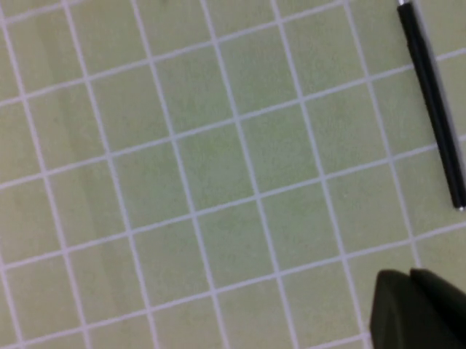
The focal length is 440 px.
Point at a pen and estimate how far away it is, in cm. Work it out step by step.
Pixel: (429, 81)
Edges: (426, 106), (445, 101)
Size in pixels = sqrt((445 - 426)^2 + (106 - 101)^2) = 20 px
Real size ≈ 1.2 cm
Depth = focal length * real size / size in pixels = 440 * 1.2 / 20 = 26.4 cm
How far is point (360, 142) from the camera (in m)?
0.261
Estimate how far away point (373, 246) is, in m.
0.262
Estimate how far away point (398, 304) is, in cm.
9.5
